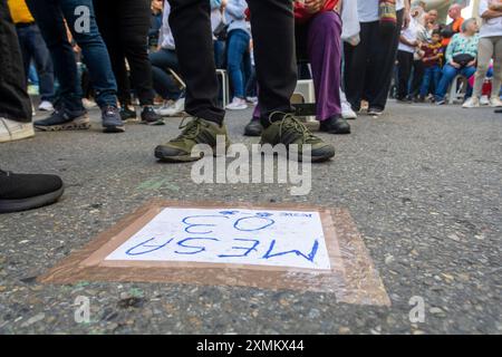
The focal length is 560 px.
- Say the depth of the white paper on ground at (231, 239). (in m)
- 0.864m
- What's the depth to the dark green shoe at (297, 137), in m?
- 1.329m
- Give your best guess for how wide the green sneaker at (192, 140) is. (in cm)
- 10.3cm
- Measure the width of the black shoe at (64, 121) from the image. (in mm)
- 81mm
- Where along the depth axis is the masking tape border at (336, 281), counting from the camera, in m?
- 0.776m
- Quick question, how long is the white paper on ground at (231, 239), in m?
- 0.327m
